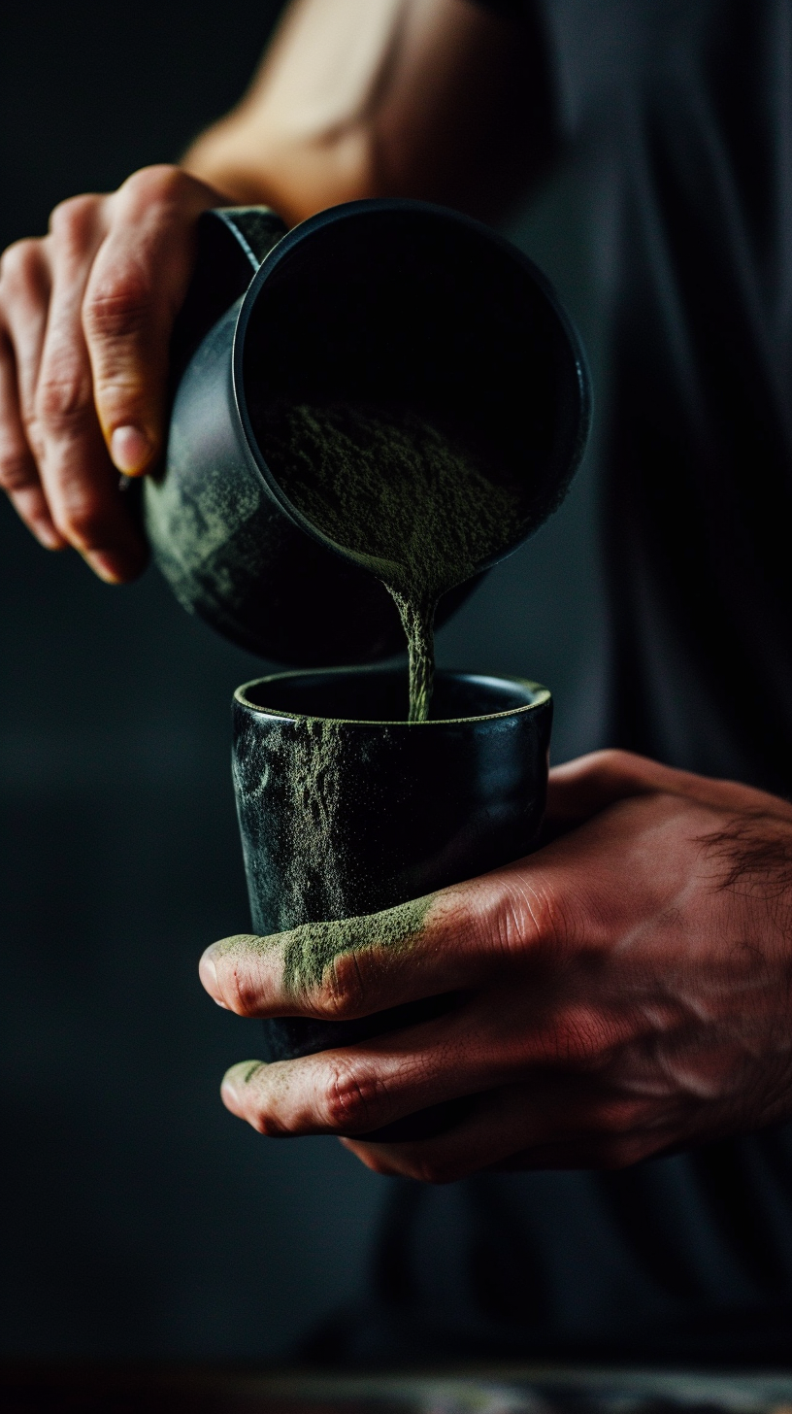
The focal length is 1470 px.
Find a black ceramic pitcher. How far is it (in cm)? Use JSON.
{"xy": [364, 350], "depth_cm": 38.4}
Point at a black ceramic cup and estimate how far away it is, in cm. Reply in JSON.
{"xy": [378, 803], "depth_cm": 34.2}
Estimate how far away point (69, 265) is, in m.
0.440
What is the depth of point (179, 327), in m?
0.408
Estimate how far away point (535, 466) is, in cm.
38.2
